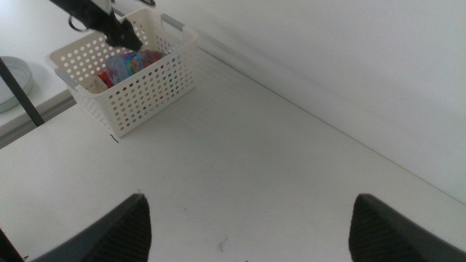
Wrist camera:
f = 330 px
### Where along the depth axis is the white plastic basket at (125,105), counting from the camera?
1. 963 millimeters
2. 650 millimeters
2

